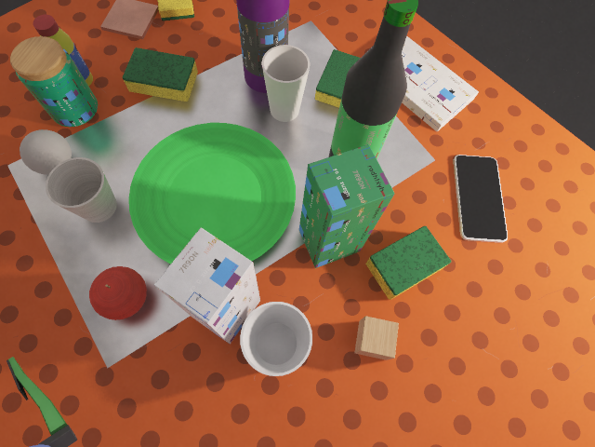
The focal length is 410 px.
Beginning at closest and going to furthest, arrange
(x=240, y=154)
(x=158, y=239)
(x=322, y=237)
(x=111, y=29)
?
(x=322, y=237), (x=158, y=239), (x=240, y=154), (x=111, y=29)

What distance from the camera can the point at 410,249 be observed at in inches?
23.20

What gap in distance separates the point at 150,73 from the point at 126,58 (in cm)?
9.2

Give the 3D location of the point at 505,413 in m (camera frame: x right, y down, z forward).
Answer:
(0.276, 0.251, 0.548)

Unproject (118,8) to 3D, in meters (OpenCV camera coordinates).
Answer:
(-0.333, -0.399, 0.769)

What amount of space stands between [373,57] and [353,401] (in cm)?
42.8

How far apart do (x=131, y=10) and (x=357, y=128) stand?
526 millimetres

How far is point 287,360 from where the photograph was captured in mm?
556

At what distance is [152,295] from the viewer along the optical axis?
1.915ft

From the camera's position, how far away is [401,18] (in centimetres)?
40.2

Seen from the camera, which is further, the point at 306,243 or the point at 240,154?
the point at 240,154

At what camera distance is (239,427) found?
1.731ft

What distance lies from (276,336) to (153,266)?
0.205 meters

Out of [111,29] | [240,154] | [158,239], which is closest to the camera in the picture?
[158,239]

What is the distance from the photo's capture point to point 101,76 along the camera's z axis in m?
0.720

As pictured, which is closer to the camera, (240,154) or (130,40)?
(240,154)

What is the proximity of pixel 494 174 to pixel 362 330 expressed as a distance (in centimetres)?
34.7

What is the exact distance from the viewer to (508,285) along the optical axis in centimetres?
61.4

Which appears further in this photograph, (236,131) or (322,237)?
(236,131)

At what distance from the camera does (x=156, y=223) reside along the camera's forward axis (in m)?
0.612

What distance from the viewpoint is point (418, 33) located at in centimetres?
79.1

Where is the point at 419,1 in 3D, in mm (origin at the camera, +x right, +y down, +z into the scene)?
(508, -922, 1717)

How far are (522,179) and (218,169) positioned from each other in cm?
50.0
